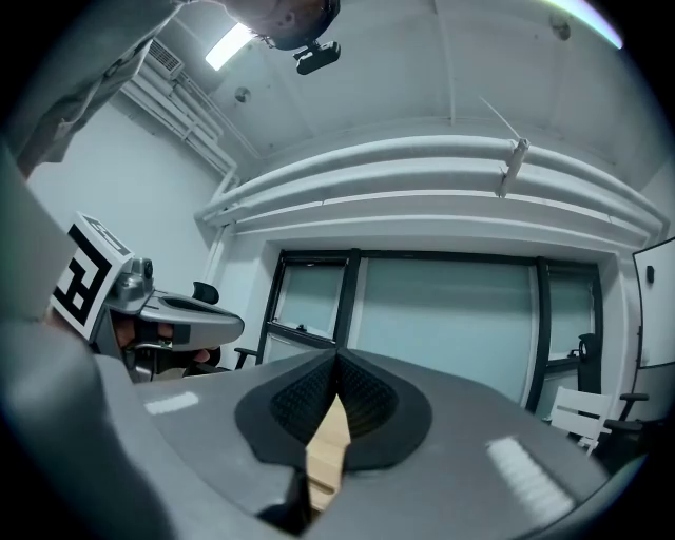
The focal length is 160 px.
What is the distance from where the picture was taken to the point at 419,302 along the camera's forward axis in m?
1.173

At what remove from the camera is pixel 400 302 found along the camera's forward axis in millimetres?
1237

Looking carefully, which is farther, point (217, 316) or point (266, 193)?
point (266, 193)

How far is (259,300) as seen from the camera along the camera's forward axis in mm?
1567

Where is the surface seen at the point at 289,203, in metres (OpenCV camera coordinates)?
(-0.391, -0.549, 1.207)

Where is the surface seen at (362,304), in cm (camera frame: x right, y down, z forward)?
(21.7, 29.8, 135.5)

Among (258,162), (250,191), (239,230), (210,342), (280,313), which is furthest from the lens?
(258,162)

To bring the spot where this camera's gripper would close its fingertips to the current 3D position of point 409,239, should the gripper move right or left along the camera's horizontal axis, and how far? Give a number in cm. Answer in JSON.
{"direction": "right", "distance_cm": 53.3}

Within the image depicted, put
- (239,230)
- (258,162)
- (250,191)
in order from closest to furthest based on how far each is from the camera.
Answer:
(250,191) → (239,230) → (258,162)

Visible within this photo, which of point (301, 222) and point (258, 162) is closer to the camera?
point (301, 222)

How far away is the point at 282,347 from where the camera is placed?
150.0 cm

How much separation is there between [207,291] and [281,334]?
0.809 meters

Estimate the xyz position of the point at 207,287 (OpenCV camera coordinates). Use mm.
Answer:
(-1089, 144, 1105)

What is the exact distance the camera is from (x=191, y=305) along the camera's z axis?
0.133m

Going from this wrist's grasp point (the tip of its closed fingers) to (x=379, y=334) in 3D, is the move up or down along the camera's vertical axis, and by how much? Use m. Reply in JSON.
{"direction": "down", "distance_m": 0.478}

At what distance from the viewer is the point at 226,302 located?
5.168ft

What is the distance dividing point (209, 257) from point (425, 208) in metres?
2.318

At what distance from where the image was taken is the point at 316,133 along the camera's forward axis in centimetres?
162.6

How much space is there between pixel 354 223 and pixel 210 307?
1.183 meters

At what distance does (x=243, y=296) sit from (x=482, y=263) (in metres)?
2.226

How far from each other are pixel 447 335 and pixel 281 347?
5.044ft

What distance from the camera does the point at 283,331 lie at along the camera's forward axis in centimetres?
150.2

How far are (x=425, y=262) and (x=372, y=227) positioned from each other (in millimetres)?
553

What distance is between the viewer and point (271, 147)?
73.23 inches

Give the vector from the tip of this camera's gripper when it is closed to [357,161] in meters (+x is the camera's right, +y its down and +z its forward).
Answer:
(0.113, -0.641, 0.653)

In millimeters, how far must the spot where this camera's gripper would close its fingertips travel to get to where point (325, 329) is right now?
1397
